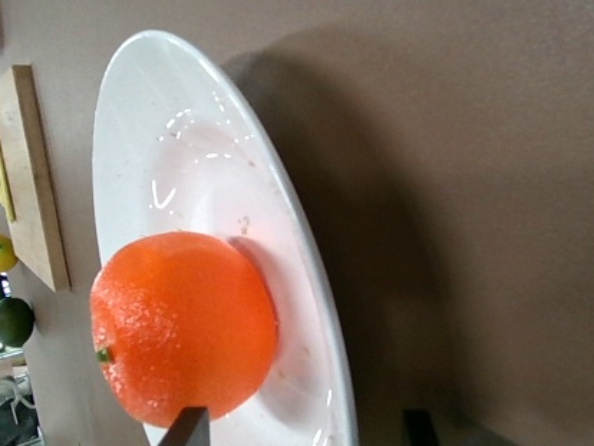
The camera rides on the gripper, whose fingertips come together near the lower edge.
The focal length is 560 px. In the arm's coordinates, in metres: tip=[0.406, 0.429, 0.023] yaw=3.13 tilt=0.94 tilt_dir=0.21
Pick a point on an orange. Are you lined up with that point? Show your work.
Orange: pixel (182, 306)
Where the gripper would land, going straight down: (382, 403)
Error right in the picture ≈ -0.050 m
Error up in the picture ≈ 0.029 m
Picture right, in the arm's axes = (cos(yaw), sin(yaw)) = (cos(3.13), sin(3.13)) = (-1.000, 0.012)
Picture up, in the arm's axes = (-sin(yaw), cos(yaw)) = (-0.012, -1.000)
Move = error right × picture right + error up × picture up = -0.050 × (-1.000, 0.012) + 0.029 × (-0.012, -1.000) = (0.050, -0.030) m
Goal = tip + move = (0.406, 0.429) + (0.050, -0.030) = (0.456, 0.399) m
Distance to move = √(0.050² + (-0.030)²) = 0.058 m
Lined up (within 0.02 m)? 0.058 ≥ 0.02, so no
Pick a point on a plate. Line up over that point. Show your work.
Plate: pixel (185, 161)
Where the gripper would land, going straight down: (382, 403)
Error right in the picture ≈ -0.116 m
Error up in the picture ≈ 0.067 m
Picture right, in the arm's axes = (cos(yaw), sin(yaw)) = (cos(3.13), sin(3.13)) = (-1.000, 0.012)
Picture up, in the arm's axes = (-sin(yaw), cos(yaw)) = (-0.012, -1.000)
Move = error right × picture right + error up × picture up = -0.116 × (-1.000, 0.012) + 0.067 × (-0.012, -1.000) = (0.115, -0.068) m
Goal = tip + move = (0.406, 0.429) + (0.115, -0.068) = (0.521, 0.361) m
Distance to move = √(0.115² + (-0.068)²) = 0.134 m
Lined up already (within 0.02 m)? 0.134 ≥ 0.02, so no
